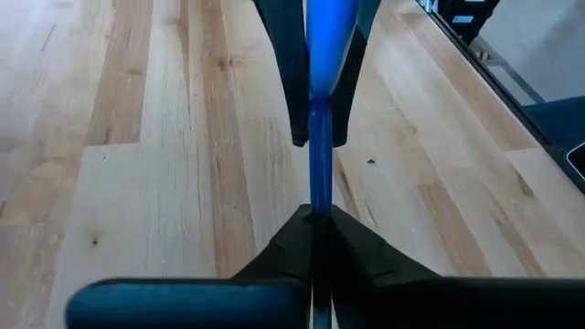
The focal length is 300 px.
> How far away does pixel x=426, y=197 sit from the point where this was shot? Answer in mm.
about 261 mm
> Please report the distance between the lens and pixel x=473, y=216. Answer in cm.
about 25.6 cm
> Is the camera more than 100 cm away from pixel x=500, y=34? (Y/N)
Y
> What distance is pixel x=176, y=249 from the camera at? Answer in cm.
about 21.0 cm
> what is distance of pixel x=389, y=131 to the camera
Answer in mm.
about 304 mm
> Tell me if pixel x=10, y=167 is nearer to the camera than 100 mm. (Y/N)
N
